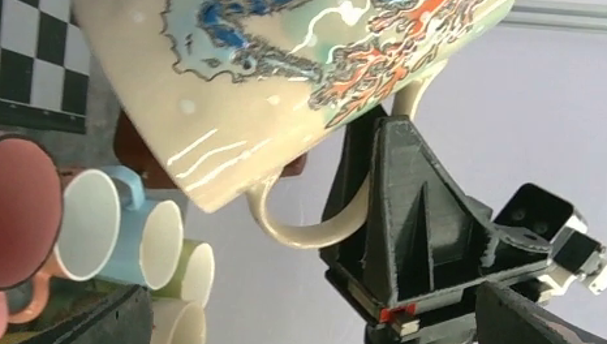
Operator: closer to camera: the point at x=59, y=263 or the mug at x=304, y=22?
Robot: Should be the mug at x=304, y=22.
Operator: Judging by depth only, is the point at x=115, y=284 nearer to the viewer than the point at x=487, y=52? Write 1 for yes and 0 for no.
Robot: 1
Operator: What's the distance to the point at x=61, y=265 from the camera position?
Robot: Approximately 38.0 cm.
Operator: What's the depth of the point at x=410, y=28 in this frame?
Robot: 19.6 cm from the camera.
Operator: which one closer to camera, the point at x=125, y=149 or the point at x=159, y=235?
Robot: the point at x=159, y=235
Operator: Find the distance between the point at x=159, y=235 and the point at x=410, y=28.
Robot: Estimated: 37.3 cm.
